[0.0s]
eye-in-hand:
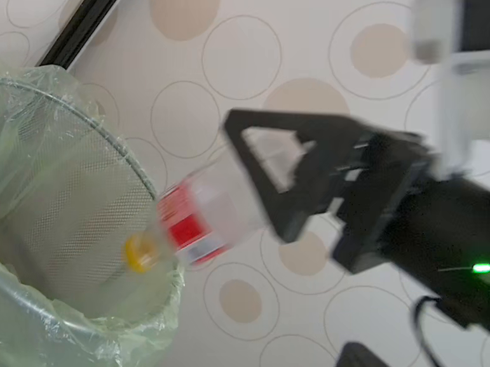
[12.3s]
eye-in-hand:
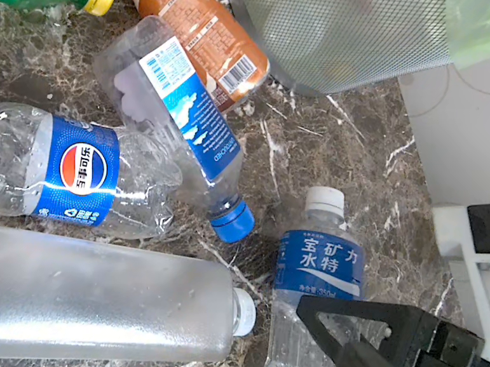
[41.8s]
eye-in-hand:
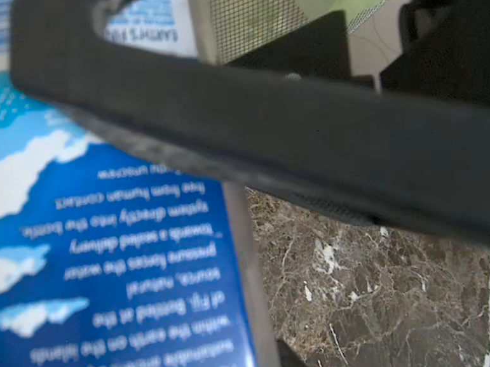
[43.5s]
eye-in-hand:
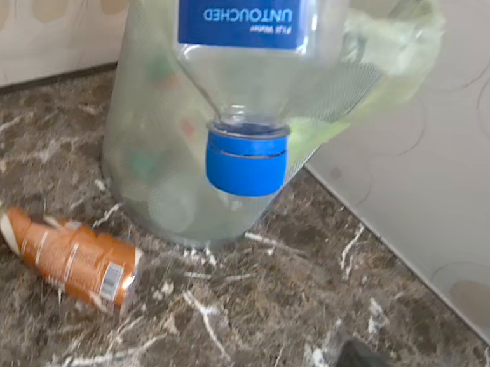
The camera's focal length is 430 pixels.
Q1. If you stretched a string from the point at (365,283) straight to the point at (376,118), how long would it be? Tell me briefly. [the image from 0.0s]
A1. Approximately 19.0 centimeters.

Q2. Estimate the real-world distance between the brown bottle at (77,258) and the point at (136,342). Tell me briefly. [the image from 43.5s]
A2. Around 9.6 centimeters.

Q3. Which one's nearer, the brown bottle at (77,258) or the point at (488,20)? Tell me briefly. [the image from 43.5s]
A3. The brown bottle at (77,258) sits closer.

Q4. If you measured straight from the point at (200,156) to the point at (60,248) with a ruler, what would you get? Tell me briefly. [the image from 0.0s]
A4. Somewhere around 22.8 centimeters.

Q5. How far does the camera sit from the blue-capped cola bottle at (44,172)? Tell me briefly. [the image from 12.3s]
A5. Roughly 20.8 centimeters from the viewpoint.

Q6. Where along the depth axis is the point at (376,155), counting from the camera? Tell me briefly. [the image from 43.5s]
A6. 69.3 centimeters.

